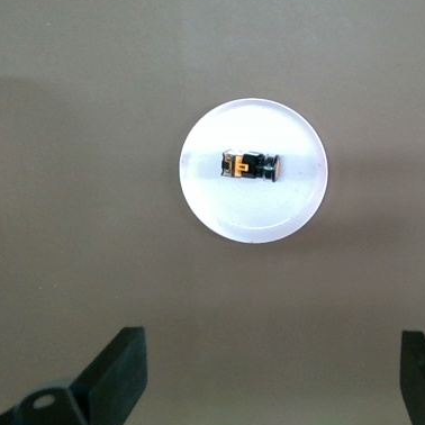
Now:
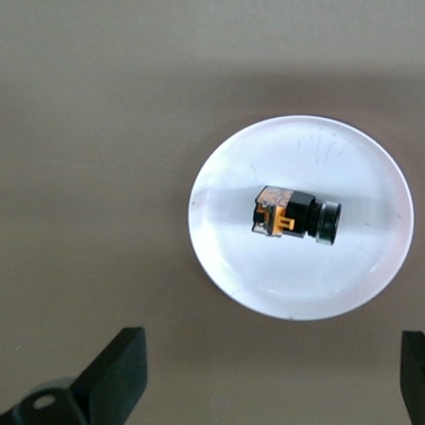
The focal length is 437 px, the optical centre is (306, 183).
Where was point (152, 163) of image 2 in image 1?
[154, 137]
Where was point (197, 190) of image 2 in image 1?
[184, 152]
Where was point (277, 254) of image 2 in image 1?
[239, 194]
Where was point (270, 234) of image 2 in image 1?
[233, 176]
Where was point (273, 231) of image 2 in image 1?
[235, 173]
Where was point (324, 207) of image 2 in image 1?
[267, 157]
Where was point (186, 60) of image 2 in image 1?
[176, 68]
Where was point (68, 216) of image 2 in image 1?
[95, 177]
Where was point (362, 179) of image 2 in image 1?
[293, 140]
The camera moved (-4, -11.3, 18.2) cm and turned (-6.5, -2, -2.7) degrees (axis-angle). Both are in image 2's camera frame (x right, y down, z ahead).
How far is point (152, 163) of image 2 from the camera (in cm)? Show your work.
Match in image 1: (154, 137)
Lens distortion: small
Corrected for the turn = (154, 137) rotated by (6.5, 2, 2.7) degrees = (172, 80)
Parallax in y = 80 - 163 = -83 px
Pixels from centre = 80 - 183 = -103 px
Depth = (focal length · move down - pixels from centre · move ahead) / parallax = (437 · (-11.3) - (-103) · 18.2) / (-83) = (-4938.1 - (-1874.6)) / (-83) = -3063.5 / (-83) = 36.9 cm
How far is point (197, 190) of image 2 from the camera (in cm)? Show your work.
Match in image 1: (184, 152)
Lens distortion: small
Corrected for the turn = (184, 152) rotated by (6.5, 2, 2.7) degrees = (201, 97)
Parallax in y = 97 - 190 = -93 px
Pixels from centre = 97 - 183 = -86 px
Depth = (focal length · move down - pixels from centre · move ahead) / parallax = (437 · (-11.3) - (-86) · 18.2) / (-93) = (-4938.1 - (-1565.2)) / (-93) = -3372.9 / (-93) = 36.3 cm
